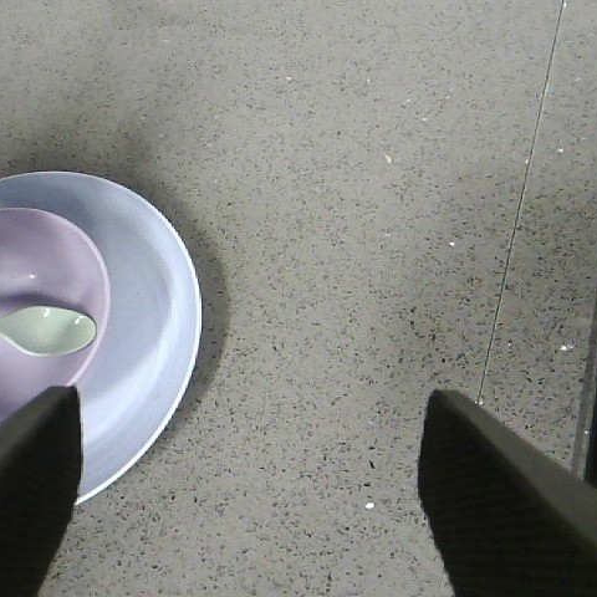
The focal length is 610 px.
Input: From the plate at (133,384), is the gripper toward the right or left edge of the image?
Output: Right.
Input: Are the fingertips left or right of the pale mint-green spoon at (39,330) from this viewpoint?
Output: Right.
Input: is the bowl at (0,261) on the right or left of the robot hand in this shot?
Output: Left.
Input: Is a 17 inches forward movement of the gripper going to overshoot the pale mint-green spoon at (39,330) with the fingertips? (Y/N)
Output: Y.
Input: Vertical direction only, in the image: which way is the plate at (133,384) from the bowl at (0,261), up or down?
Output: Down.
